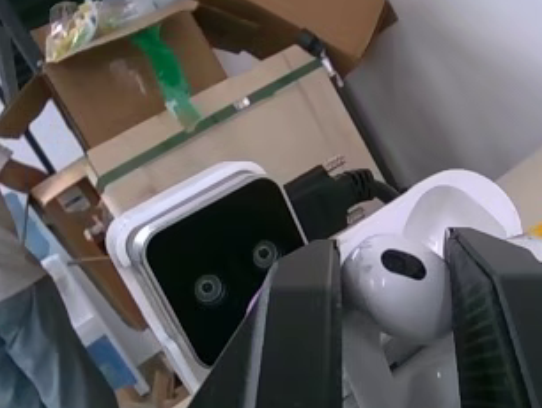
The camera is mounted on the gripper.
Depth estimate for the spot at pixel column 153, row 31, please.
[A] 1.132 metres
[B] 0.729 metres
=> A
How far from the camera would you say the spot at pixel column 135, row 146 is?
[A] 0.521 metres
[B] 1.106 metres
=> B
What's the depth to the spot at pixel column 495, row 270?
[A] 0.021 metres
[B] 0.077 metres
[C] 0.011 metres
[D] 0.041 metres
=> B
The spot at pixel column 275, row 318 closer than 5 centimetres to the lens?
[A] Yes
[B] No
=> B
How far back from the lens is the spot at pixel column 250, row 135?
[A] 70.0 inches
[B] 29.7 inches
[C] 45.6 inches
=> C
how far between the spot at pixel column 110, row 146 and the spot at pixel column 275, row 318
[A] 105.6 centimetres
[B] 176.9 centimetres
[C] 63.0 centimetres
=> A
